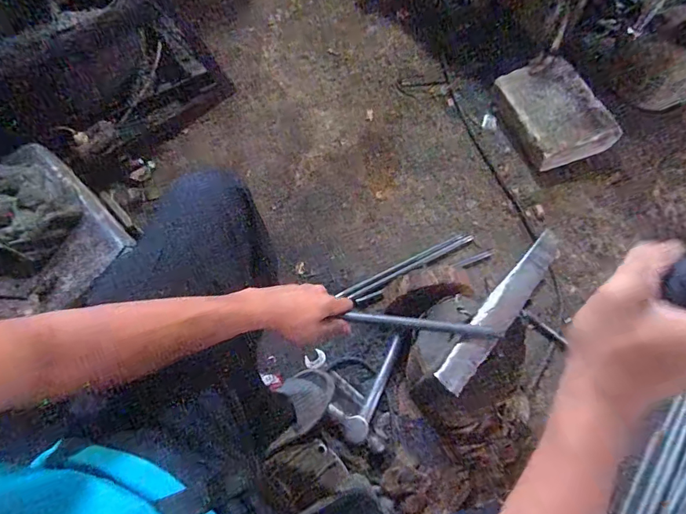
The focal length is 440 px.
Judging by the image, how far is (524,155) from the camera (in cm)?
111.1

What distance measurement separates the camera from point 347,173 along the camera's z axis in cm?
118.1

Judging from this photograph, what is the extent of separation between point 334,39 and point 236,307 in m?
1.163

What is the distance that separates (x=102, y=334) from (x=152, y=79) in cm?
110.3

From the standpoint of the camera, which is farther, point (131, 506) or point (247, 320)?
point (247, 320)

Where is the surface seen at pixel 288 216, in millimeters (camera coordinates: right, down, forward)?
(-141, -106, 1129)

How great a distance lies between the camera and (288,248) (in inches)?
42.90

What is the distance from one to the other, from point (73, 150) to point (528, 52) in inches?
49.38

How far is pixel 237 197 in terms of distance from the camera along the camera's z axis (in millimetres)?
1166

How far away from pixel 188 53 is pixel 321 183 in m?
0.565

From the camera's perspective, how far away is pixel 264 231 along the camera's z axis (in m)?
1.120

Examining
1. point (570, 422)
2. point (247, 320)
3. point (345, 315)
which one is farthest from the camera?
point (345, 315)

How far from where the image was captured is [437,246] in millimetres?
1054

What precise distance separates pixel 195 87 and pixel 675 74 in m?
1.277

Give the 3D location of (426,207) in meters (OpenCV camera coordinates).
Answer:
(0.211, -0.126, 1.103)

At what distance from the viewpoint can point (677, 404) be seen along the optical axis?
868mm

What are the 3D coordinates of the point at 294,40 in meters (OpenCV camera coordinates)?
(-0.156, -0.690, 1.383)

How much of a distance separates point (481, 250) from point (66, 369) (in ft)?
2.921

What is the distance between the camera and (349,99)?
1.275 metres

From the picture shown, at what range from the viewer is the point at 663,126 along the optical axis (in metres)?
1.126

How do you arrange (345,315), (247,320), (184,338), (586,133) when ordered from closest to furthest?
(184,338) < (247,320) < (345,315) < (586,133)

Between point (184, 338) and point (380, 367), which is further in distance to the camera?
point (380, 367)

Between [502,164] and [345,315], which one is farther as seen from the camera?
[502,164]
